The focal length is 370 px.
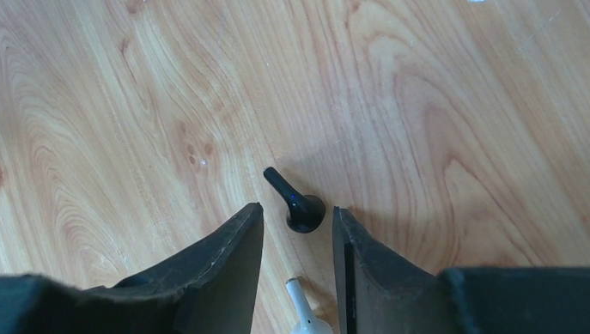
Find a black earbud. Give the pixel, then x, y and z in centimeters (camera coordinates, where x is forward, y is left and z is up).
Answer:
(296,203), at (15.4, -0.1, -1.5)

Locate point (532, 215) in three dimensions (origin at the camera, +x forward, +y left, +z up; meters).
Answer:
(0.122, -0.082, -0.017)

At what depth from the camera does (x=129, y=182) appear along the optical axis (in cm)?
20.4

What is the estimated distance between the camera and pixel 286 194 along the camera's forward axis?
156 mm

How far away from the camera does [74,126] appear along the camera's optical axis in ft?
0.728

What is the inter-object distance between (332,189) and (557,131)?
3.25 inches

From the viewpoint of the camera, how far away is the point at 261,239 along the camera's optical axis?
0.453 feet

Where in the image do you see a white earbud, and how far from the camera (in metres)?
(307, 330), 0.146 metres

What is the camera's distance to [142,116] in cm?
19.8

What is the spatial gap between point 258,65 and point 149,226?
104 millimetres

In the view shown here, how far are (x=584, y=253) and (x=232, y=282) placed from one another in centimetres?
11.4

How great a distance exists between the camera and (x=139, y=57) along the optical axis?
0.197 m

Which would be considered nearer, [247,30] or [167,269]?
[167,269]

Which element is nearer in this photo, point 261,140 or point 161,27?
point 261,140

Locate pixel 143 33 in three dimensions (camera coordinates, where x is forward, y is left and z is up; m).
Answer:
(0.195, 0.079, 0.069)

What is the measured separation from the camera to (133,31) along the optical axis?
19.8 cm

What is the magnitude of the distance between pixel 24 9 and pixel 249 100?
177mm

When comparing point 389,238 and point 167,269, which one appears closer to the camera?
point 167,269

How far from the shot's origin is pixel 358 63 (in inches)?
5.77
